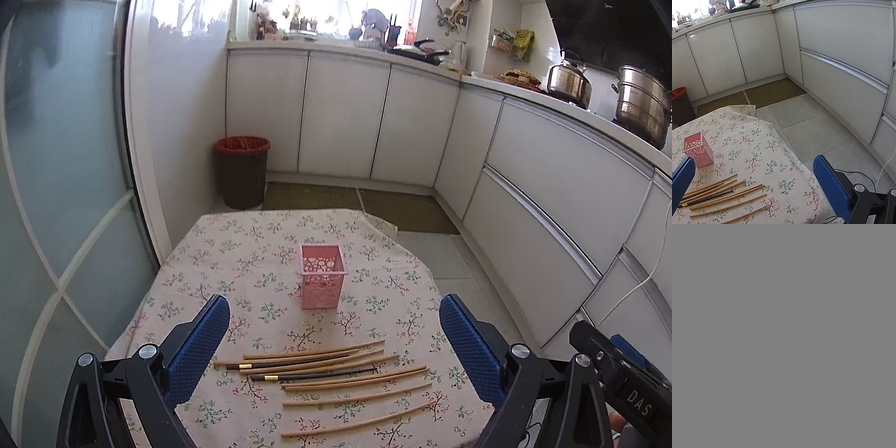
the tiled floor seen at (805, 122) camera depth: 975 mm
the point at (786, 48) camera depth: 1205 mm
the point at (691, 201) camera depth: 317 mm
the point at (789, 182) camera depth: 375 mm
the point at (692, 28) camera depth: 901 mm
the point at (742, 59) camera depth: 1252 mm
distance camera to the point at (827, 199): 321 mm
